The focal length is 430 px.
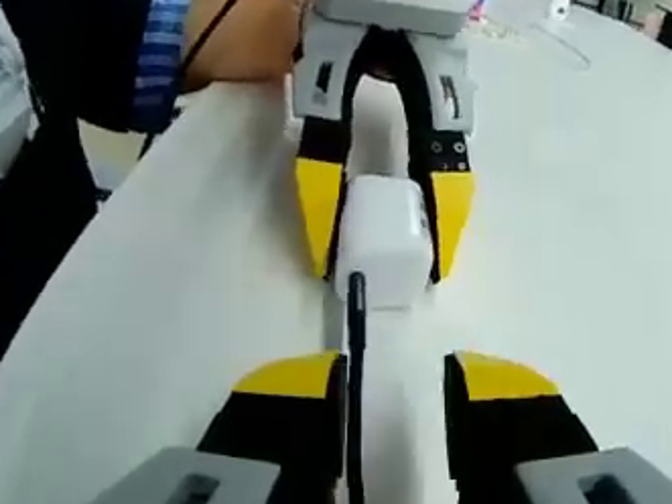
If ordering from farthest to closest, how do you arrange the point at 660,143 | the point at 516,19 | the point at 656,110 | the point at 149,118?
the point at 516,19, the point at 656,110, the point at 660,143, the point at 149,118

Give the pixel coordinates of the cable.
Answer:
(354, 448)

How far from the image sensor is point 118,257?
0.607 feet

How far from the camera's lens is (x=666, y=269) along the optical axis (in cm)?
21.4

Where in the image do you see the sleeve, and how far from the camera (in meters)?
(161, 53), 0.300 meters

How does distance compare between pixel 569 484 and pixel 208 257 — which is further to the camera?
pixel 208 257

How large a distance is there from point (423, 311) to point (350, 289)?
1.77 inches

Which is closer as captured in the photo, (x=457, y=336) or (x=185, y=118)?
(x=457, y=336)

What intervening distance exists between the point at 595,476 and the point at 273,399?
0.217ft

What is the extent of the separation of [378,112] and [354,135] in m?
0.046

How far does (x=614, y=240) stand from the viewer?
231mm

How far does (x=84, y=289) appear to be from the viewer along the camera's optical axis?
0.551ft

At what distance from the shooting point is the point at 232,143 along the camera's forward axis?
26.6 centimetres

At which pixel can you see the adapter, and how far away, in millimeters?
(384, 244), 162 millimeters

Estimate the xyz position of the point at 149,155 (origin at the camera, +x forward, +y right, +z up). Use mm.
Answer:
(246, -118, 55)

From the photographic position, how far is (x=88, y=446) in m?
0.121

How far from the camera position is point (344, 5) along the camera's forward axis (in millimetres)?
182

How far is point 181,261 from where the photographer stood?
19.0 cm

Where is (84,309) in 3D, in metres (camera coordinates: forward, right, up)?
(0.161, -0.108, -0.029)

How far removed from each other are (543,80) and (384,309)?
0.428 meters
